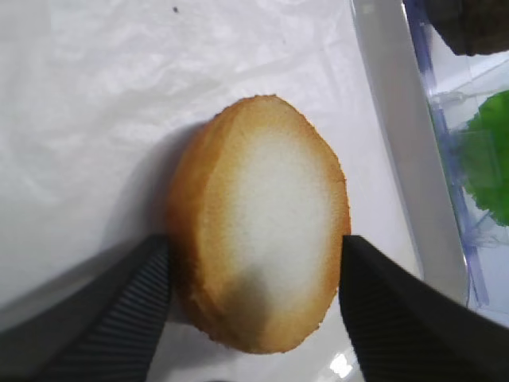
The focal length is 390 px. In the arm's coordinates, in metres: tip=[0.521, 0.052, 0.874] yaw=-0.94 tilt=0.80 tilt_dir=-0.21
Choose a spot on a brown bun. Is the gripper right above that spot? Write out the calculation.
Brown bun: at (258, 216)
Spot straight below the gripper: (233, 259)
Gap right in the image ≈ 0.011 m
Gap up in the image ≈ 0.015 m
Image right, in the arm's axes = (cos(yaw), sin(yaw)) = (cos(-0.94), sin(-0.94)) = (0.590, -0.808)
Image up, in the arm's axes = (-sin(yaw), cos(yaw)) = (0.808, 0.590)
Move = gap right × image right + gap up × image up = 0.011 × (0.590, -0.808) + 0.015 × (0.808, 0.590) = (0.019, 0.000) m
New position = tip + move = (0.521, 0.052) + (0.019, 0.000) = (0.540, 0.052) m
Length of the move = √(0.019² + 0.000²) = 0.019 m
Lined up (within 0.02 m)? 0.019 < 0.02, so yes
